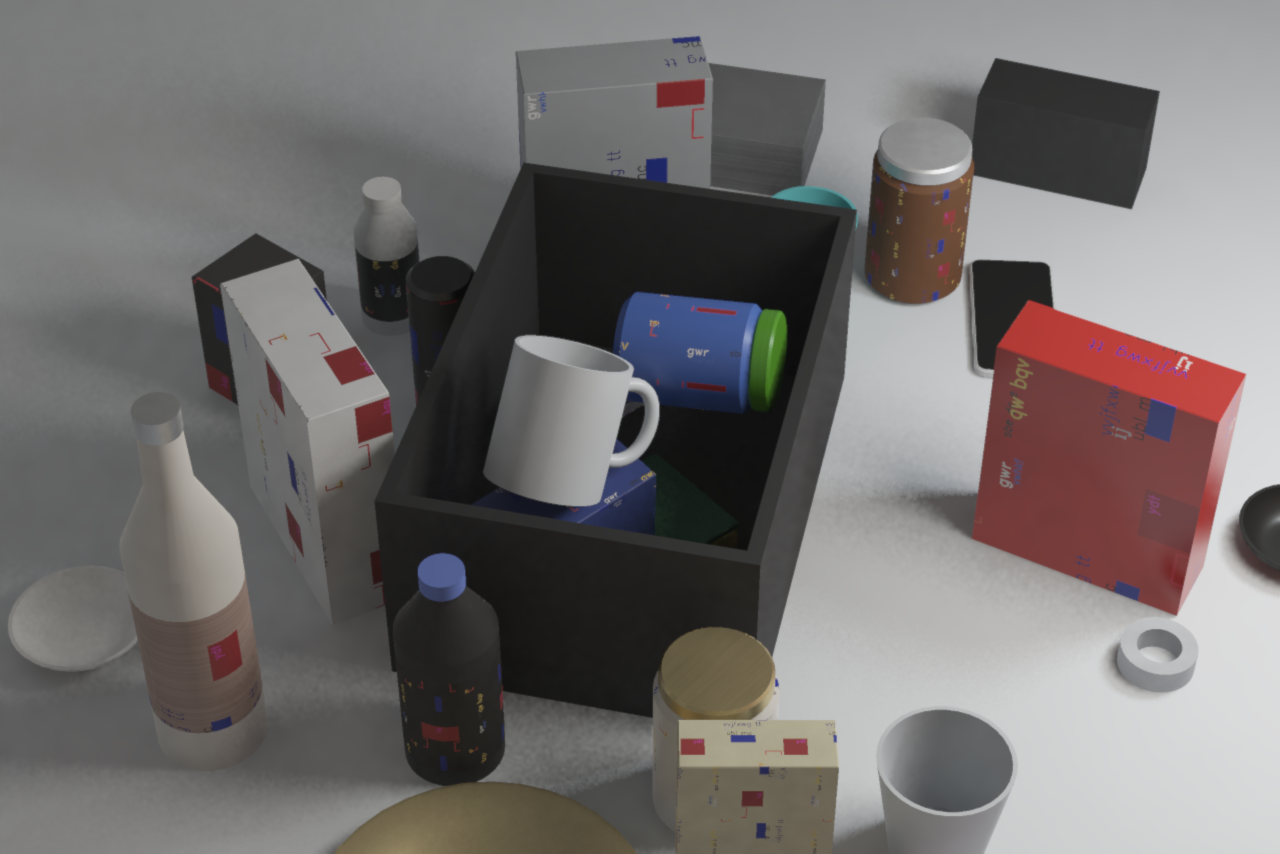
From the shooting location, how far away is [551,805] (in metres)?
1.653

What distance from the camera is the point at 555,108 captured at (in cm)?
193.6

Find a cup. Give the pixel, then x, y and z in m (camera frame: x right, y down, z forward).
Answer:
(943, 779), at (0.202, 0.234, 1.656)

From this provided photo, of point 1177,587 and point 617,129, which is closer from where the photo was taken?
point 1177,587

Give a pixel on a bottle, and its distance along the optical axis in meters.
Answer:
(384, 256), 1.972 meters

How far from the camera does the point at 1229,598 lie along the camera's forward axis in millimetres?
1815

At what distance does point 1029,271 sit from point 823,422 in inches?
11.85

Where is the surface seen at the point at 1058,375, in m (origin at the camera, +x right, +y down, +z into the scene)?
(0.288, -0.035, 1.716)

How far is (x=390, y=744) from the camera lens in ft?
5.627

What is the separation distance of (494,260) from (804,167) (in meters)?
0.418

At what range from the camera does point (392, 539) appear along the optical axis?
1669 mm

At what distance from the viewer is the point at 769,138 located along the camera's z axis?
2.130m

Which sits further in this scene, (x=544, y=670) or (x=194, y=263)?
(x=194, y=263)

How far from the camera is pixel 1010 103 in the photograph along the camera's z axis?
212.1cm

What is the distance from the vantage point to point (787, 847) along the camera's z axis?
1.529 m

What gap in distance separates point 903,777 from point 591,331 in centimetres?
52.0

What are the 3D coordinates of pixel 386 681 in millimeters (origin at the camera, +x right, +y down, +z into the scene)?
(-179, 179, 1757)

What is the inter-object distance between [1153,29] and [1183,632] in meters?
0.789

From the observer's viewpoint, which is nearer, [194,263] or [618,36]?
[194,263]
